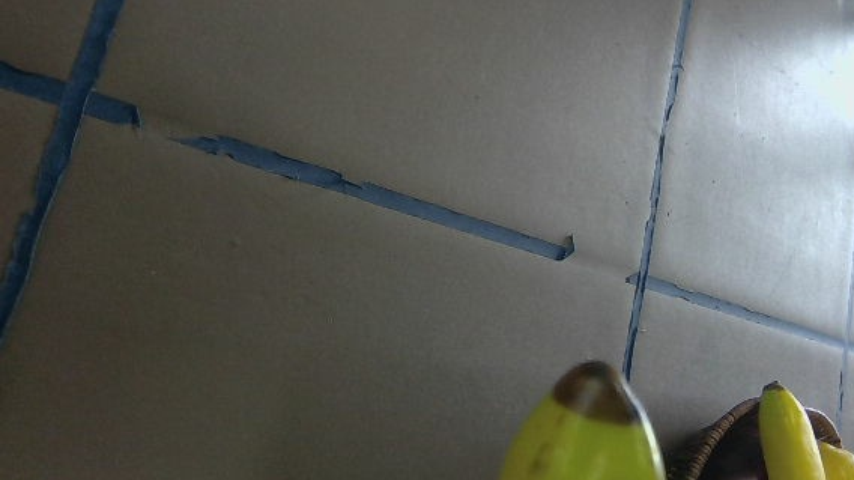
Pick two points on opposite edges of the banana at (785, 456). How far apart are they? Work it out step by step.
True span: about 3.9 cm
Endpoints: (765, 460), (819, 452)
Apparent span = sqrt((819 - 765)^2 + (460 - 452)^2) = 55 px
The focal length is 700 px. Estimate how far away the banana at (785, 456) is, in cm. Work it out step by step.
Depth = focal length * true span / apparent span = 700 * 3.9 / 55 = 49.6 cm
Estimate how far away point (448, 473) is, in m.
0.403
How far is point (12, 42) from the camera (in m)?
0.265
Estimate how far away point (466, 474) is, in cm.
41.2
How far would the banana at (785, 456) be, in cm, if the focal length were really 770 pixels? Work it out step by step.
Depth = focal length * true span / apparent span = 770 * 3.9 / 55 = 54.6 cm
